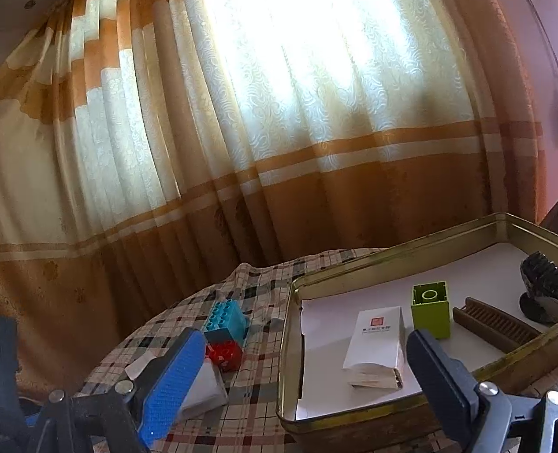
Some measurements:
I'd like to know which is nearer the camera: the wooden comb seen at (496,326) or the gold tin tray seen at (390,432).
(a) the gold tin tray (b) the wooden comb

a

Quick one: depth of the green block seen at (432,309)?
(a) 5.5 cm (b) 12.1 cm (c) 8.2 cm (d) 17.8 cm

d

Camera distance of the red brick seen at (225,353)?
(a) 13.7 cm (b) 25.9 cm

b

